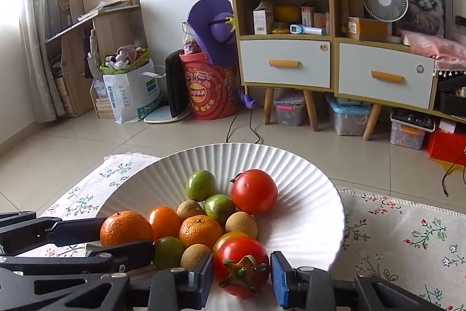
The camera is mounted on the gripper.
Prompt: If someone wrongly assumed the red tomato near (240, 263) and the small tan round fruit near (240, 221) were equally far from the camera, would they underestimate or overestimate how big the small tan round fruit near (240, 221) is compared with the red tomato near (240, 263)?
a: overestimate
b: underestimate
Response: b

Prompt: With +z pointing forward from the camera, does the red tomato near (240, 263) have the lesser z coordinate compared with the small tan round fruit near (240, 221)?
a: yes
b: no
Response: a

